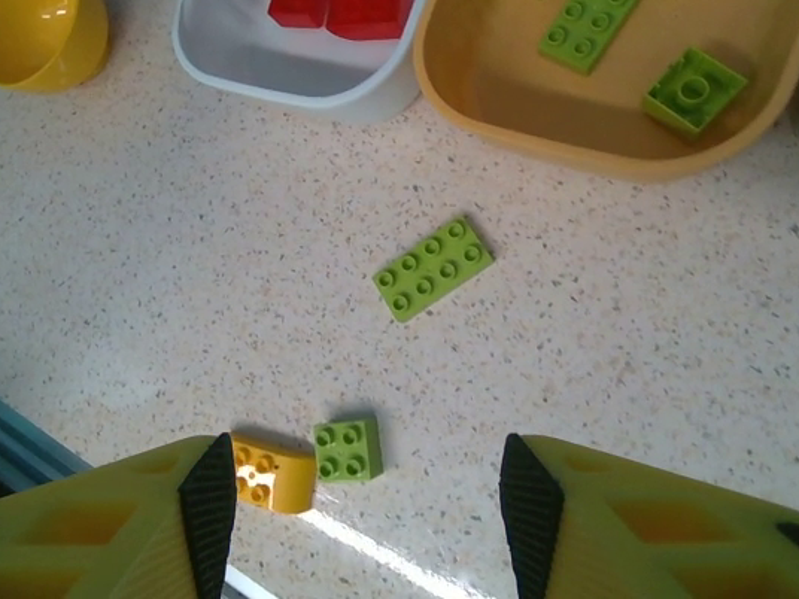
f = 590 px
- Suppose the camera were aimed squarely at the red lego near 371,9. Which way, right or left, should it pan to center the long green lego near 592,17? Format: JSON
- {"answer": "right"}
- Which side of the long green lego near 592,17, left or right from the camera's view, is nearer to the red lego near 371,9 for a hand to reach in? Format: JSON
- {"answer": "left"}
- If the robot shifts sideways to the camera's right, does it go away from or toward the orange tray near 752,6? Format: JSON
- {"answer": "toward"}
